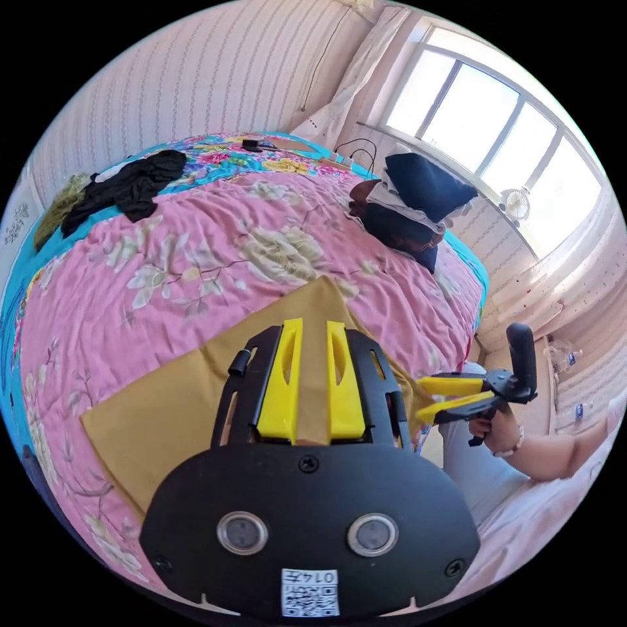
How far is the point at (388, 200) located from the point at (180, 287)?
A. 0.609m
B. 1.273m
A
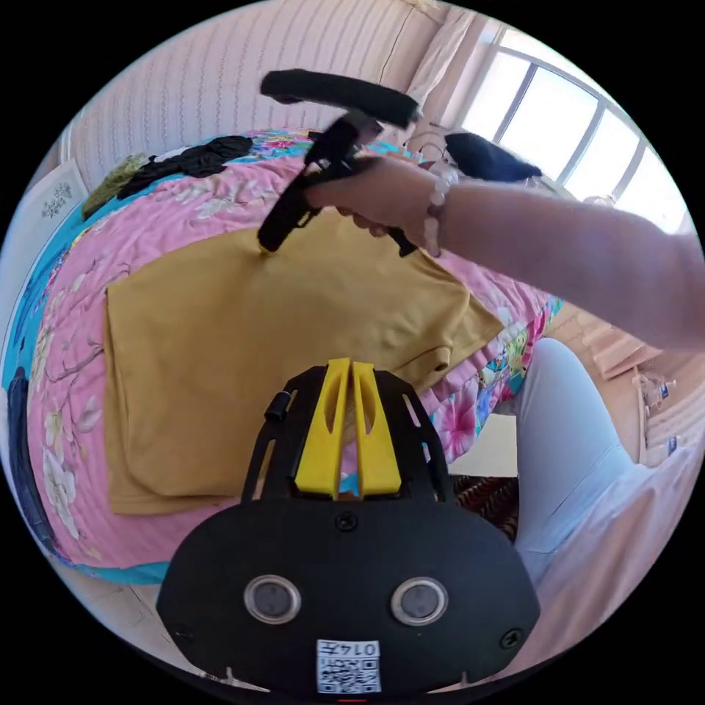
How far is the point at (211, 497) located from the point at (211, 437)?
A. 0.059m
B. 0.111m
A
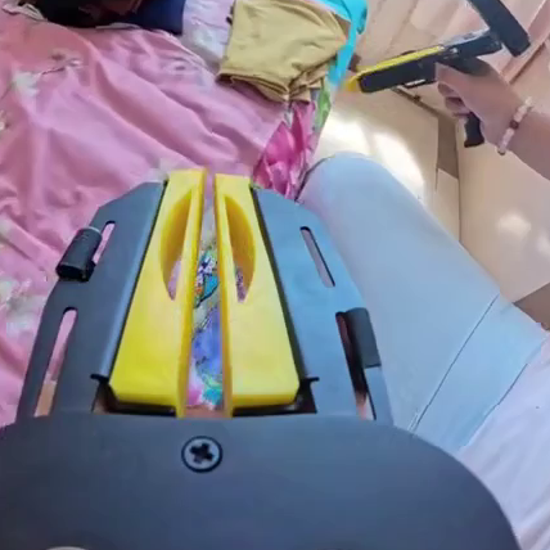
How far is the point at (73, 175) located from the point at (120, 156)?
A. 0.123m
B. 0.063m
B
